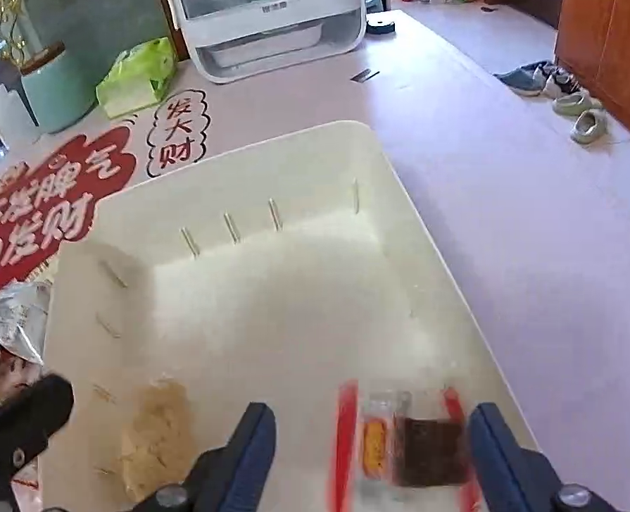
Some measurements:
depth check: the surface at (354,94) beyond the surface at (271,365)? (yes/no)
Answer:
Yes.
Report the depth value at the surface at (397,15). In millimeters, please. Leave out the unit.
Answer:
675
depth of the surface at (102,86)
In millimeters, please. Leave out the unit.
Answer:
557
Depth comparison between the surface at (540,475) and the surface at (329,20): which is farther?
Answer:
surface at (329,20)
